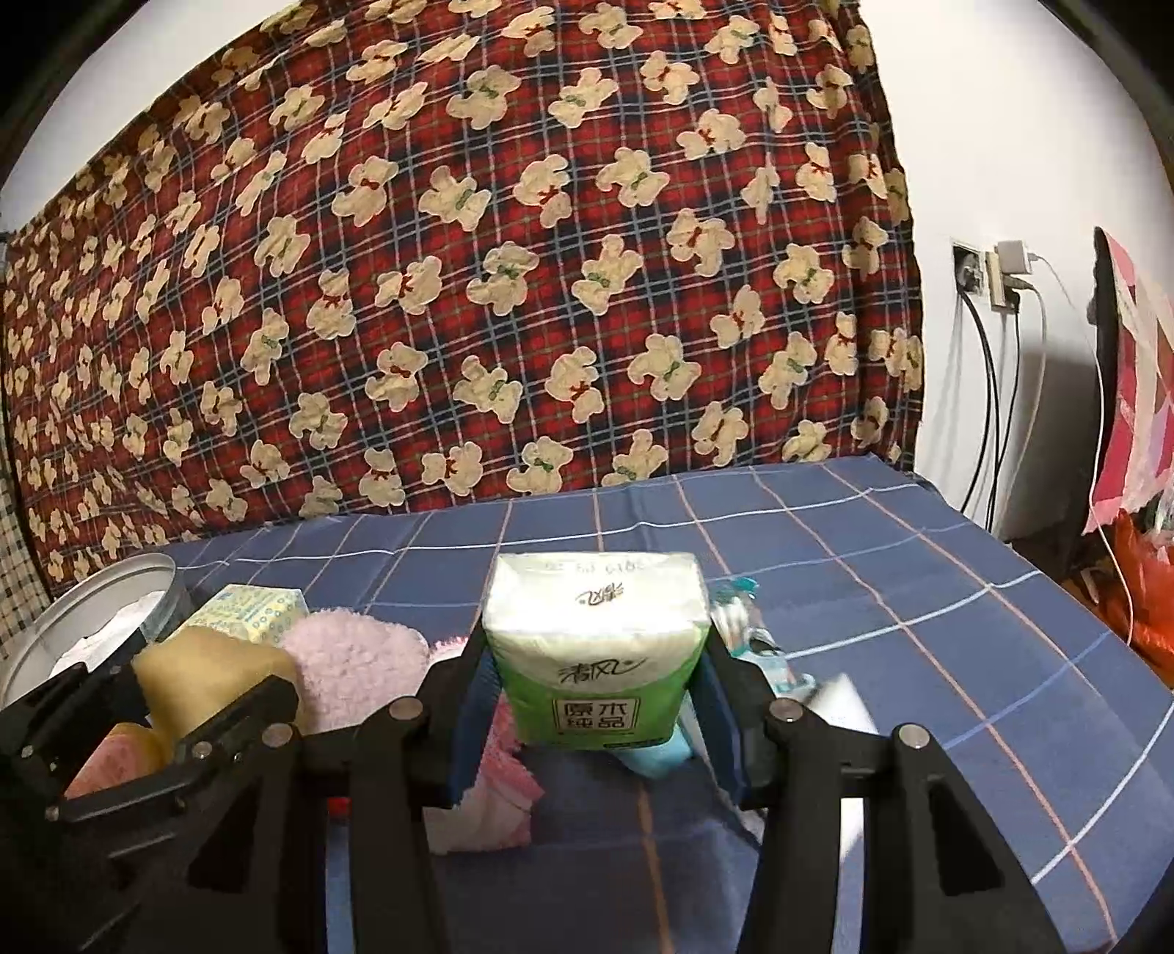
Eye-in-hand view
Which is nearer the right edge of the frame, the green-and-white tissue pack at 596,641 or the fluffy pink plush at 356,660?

the green-and-white tissue pack

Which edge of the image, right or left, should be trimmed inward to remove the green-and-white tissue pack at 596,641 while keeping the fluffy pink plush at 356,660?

right

